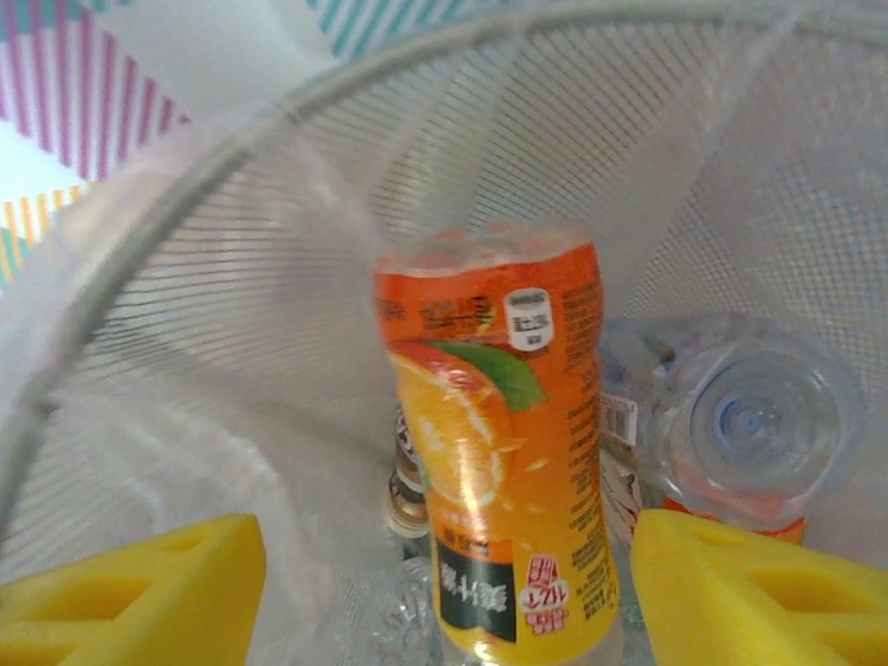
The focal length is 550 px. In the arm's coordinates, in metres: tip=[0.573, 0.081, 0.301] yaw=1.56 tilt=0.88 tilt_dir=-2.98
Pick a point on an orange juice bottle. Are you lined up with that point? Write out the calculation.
Orange juice bottle: pixel (500, 444)
Going straight down, the gripper lands at: (493, 550)
Offset right in the picture ≈ 0.006 m
Offset up in the picture ≈ 0.025 m
Picture right, in the arm's axes = (cos(yaw), sin(yaw)) = (cos(1.56), sin(1.56)) = (0.011, 1.000)
Picture up, in the arm's axes = (-sin(yaw), cos(yaw)) = (-1.000, 0.011)
Move = offset right · picture right + offset up · picture up = 0.006 · (0.011, 1.000) + 0.025 · (-1.000, 0.011) = (-0.025, 0.006) m
New position = tip + move = (0.573, 0.081) + (-0.025, 0.006) = (0.548, 0.087) m
Length of the move = √((-0.025)² + 0.006²) = 0.026 m
Lined up (within 0.02 m)? 0.026 ≥ 0.02, so no
